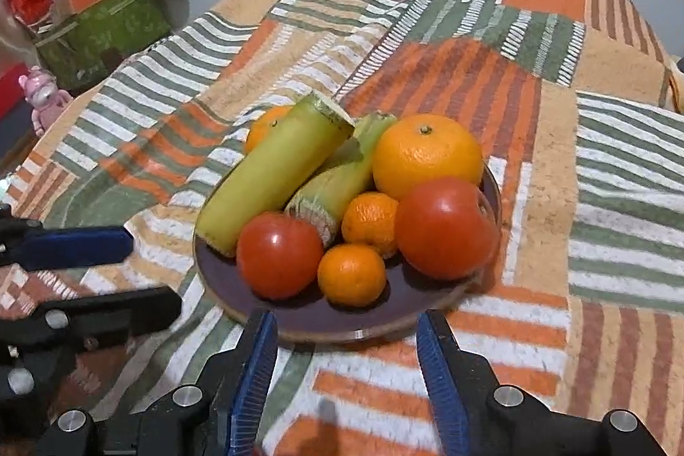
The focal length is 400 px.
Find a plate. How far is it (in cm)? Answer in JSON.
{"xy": [406, 297], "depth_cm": 19.9}
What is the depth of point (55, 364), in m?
0.081
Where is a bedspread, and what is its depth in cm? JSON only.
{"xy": [645, 210], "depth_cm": 20.7}
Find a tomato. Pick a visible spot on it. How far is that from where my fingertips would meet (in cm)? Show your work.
Where the fingertips would meet: at (347, 334), depth ~ 12.9 cm
Tomato: at (279, 256), depth ~ 19.3 cm
Forward = object depth - fingertip depth = 19.3 - 12.9 = 6.4 cm
Right of the fingertips ~ -3.2 cm
Down from the fingertips ~ -2.1 cm
Total distance = sqrt(forward**2 + right**2 + down**2) = sqrt(6.4**2 + (-3.2)**2 + (-2.1)**2) = 7.5 cm
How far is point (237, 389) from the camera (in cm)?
7.8
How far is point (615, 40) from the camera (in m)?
0.365
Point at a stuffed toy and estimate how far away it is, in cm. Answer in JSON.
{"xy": [44, 102], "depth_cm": 74.9}
